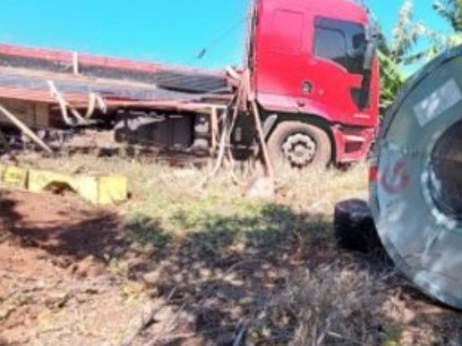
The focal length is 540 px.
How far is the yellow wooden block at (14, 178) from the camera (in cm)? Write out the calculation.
Edges: (2, 177), (27, 177)
Actual size: about 29.2 cm
Size in pixels = 27 - 2 = 25 px
Depth = focal length * actual size / size in pixels = 540 * 29.2 / 25 = 630.7 cm
